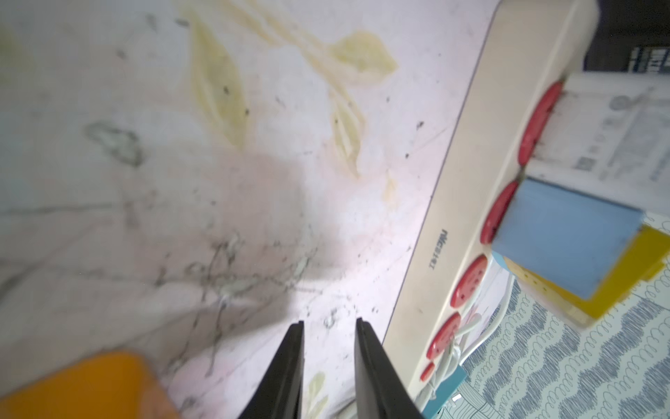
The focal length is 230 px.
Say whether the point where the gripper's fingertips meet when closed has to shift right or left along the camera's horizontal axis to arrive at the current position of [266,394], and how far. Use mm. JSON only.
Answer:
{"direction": "left", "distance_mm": 17}

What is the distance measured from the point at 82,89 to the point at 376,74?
75mm

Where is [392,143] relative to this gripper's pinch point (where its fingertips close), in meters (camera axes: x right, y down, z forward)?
(0.026, -0.075, 0.005)

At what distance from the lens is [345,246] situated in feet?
0.356

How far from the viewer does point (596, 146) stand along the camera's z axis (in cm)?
9.8

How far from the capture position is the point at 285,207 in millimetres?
80

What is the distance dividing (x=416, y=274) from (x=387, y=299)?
1.00 inches

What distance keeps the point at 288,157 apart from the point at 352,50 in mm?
37

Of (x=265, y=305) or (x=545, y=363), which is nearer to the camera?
(x=265, y=305)

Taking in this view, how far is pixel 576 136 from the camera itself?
0.335 ft

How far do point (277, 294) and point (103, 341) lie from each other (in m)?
0.050

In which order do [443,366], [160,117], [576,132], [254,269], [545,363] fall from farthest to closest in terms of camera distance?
1. [545,363]
2. [443,366]
3. [576,132]
4. [254,269]
5. [160,117]

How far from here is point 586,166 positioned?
0.330ft

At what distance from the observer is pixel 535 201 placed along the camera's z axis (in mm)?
116

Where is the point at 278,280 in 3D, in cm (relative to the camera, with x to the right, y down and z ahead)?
(-2.0, 2.8, 9.1)

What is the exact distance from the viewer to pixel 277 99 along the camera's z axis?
0.064 meters

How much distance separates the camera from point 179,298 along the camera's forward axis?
0.069 metres

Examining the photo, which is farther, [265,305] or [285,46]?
[265,305]

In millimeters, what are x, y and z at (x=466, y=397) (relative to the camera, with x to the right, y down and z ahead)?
(342, 454, 587)

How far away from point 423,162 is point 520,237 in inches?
2.47

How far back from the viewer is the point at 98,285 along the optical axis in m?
0.056

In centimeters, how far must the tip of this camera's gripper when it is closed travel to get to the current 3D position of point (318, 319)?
2.4

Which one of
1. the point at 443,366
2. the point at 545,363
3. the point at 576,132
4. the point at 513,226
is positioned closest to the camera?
the point at 576,132

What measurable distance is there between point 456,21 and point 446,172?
0.215 feet

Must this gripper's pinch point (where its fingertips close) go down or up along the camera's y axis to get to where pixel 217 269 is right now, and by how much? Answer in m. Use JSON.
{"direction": "up", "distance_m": 0.031}

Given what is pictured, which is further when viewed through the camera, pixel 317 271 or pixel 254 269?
pixel 317 271

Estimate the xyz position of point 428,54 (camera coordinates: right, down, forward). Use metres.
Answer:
(0.039, -0.055, 0.092)
